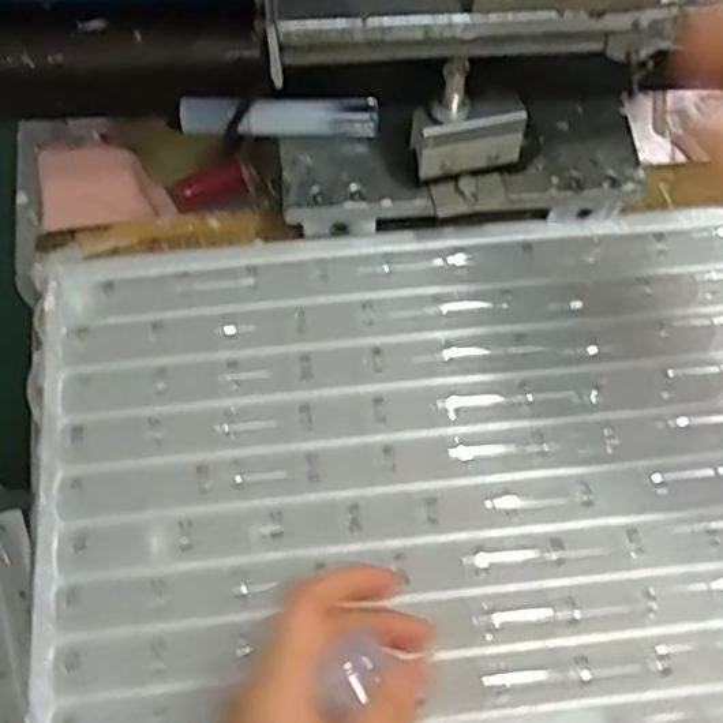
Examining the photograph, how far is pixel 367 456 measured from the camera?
0.384m

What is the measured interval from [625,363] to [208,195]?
287 mm

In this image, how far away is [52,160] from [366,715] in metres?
0.416

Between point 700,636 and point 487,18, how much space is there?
0.955 ft

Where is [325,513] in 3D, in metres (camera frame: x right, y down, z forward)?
(-0.017, 0.074, 0.374)

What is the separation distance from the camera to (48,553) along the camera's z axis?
0.369 m

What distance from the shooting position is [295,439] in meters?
0.387

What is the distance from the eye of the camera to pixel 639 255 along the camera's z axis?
426mm

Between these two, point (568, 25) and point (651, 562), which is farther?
point (651, 562)

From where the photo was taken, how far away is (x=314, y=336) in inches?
16.15

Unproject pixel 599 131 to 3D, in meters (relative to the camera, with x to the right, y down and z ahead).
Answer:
(0.135, -0.130, 0.437)

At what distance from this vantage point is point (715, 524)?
37.6 centimetres

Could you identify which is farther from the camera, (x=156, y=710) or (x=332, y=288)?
(x=332, y=288)

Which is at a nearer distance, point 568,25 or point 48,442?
point 568,25

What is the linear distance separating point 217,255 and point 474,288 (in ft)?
0.473

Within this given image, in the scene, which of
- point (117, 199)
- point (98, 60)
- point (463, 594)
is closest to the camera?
point (463, 594)

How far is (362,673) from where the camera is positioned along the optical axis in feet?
0.862

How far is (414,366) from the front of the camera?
0.404 m

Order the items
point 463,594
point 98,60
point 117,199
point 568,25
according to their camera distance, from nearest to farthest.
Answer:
point 568,25, point 463,594, point 98,60, point 117,199

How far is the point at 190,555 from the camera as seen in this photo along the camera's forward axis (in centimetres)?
36.3

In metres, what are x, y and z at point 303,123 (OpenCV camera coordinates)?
(-0.032, -0.130, 0.422)

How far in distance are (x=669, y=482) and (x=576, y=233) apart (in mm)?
146

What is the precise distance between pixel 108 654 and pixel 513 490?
0.202 meters
